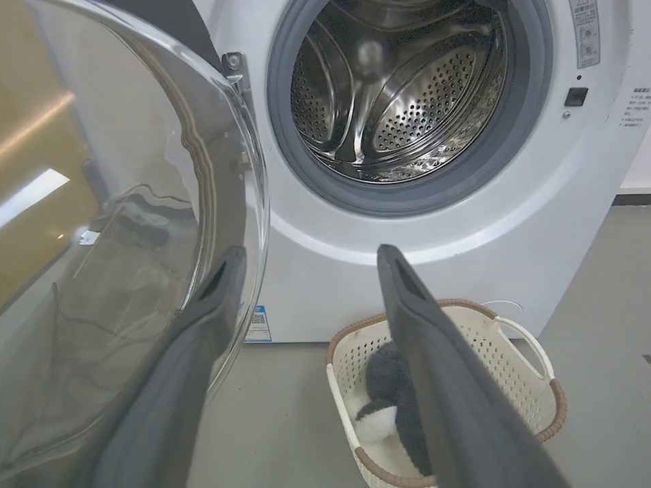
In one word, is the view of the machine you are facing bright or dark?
Bright
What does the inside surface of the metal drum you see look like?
It is shiny metal dotted with many small holes.
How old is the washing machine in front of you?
Can't tell from the photo.
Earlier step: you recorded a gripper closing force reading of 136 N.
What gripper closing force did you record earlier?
The recorded gripper closing force was 136 N.
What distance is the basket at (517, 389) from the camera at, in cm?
50.9 centimeters.
